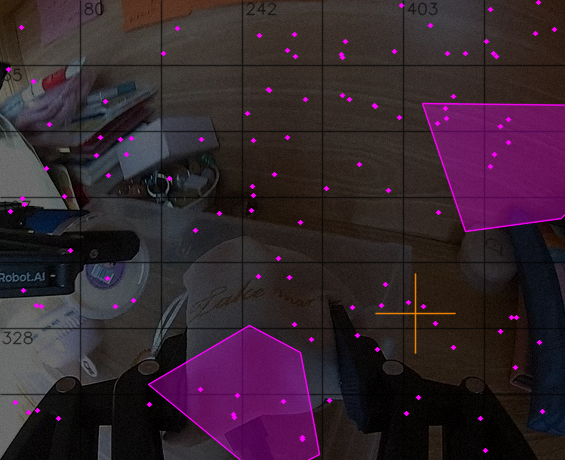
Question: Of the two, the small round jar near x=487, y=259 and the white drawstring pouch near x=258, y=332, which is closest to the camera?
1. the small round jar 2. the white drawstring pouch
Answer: 2. the white drawstring pouch

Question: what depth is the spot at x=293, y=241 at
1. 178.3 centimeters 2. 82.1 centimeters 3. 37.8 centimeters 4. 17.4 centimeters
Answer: 4. 17.4 centimeters

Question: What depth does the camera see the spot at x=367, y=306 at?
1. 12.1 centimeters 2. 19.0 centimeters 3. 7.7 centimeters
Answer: 2. 19.0 centimeters

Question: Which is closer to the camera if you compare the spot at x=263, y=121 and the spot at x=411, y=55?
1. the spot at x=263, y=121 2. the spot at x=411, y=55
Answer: 2. the spot at x=411, y=55

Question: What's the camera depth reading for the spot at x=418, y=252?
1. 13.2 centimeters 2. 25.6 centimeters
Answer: 2. 25.6 centimeters

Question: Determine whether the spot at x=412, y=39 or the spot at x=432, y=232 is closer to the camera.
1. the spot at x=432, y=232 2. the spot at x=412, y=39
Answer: 2. the spot at x=412, y=39

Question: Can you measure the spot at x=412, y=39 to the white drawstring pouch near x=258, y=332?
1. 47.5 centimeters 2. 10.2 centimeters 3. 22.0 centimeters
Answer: 3. 22.0 centimeters

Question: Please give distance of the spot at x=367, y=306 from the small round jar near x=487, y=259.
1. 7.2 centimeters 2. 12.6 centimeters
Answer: 2. 12.6 centimeters

